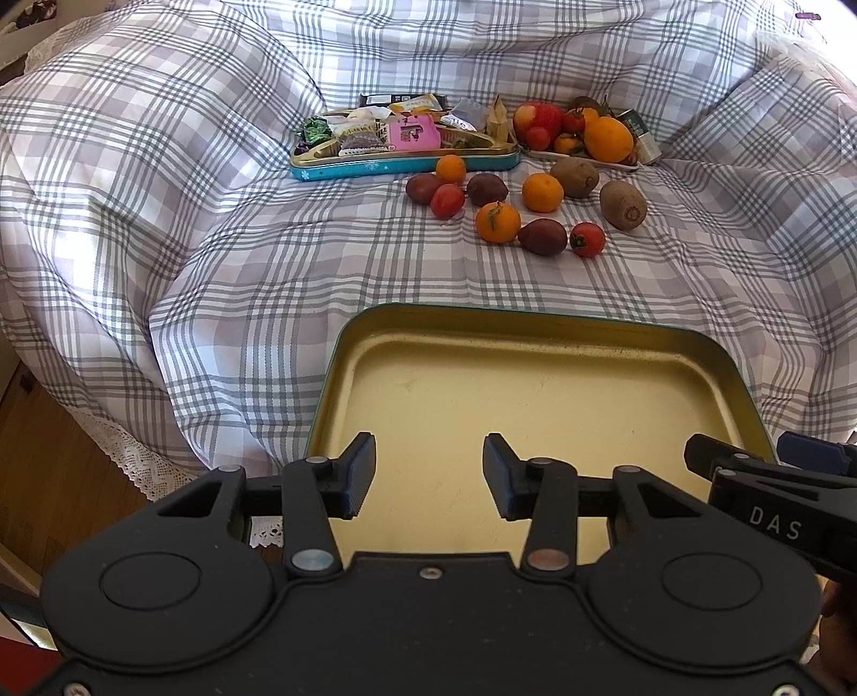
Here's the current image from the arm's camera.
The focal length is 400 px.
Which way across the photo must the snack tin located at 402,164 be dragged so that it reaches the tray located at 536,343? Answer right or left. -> right
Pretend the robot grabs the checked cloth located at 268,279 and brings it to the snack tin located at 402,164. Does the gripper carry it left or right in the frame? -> right
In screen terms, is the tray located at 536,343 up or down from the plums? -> down
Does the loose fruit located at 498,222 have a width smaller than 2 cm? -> no
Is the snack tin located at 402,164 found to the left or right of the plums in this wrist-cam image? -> left
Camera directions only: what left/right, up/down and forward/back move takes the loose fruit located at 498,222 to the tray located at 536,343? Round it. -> right by 2 cm; down by 11 cm; back by 5 cm
